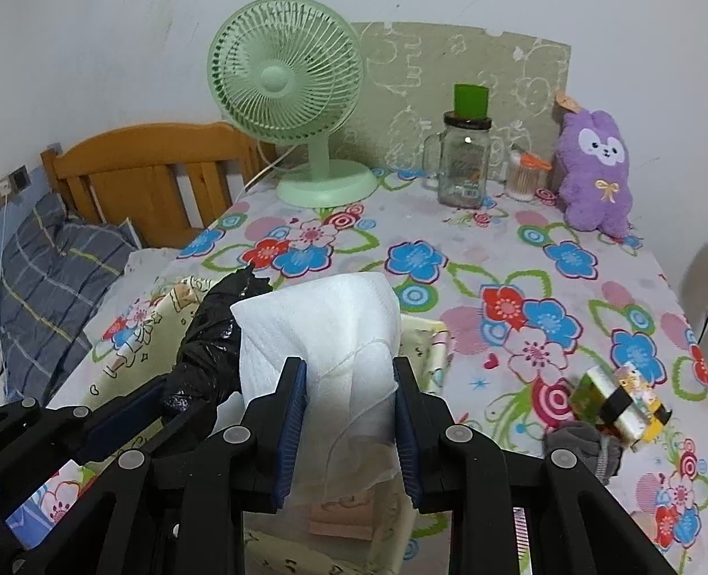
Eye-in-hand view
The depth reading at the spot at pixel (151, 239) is 0.913 metres.
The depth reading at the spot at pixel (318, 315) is 0.127 metres.
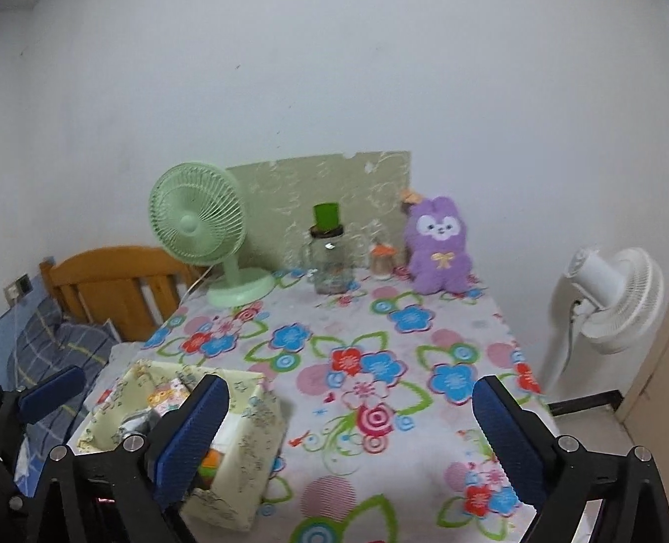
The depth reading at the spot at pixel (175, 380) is 0.318 metres.
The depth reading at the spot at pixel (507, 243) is 0.696 metres.
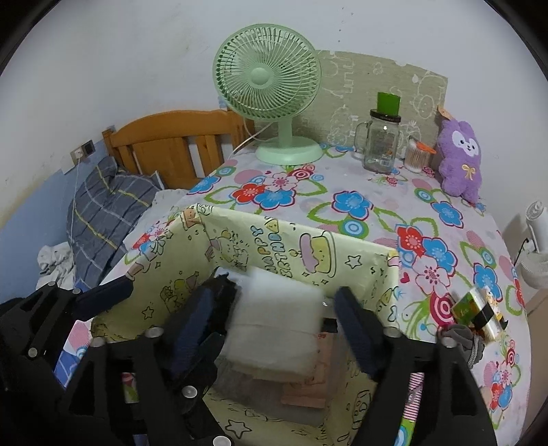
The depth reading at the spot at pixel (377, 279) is 0.152 metres.
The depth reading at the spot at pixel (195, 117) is 0.615 metres.
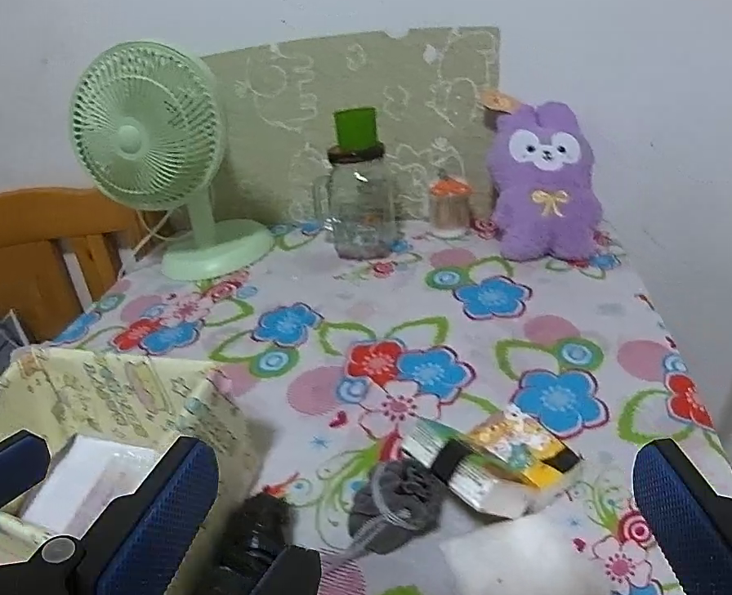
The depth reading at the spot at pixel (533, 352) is 0.436 metres.
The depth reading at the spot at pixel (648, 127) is 0.616 metres.
